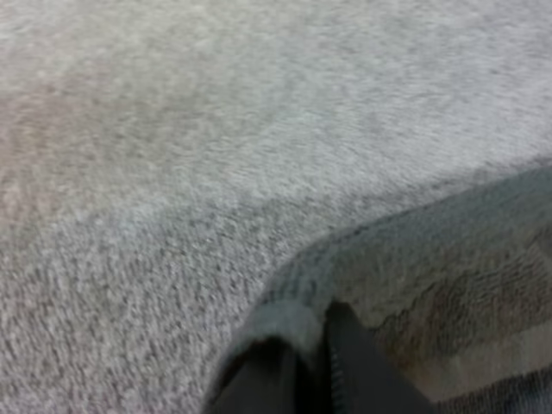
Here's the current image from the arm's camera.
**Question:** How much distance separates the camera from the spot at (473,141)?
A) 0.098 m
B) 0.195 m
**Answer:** B)

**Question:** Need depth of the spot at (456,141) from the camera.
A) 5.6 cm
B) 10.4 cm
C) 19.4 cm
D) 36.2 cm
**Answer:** C)

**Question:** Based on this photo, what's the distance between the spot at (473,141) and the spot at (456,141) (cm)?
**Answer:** 0.6 cm

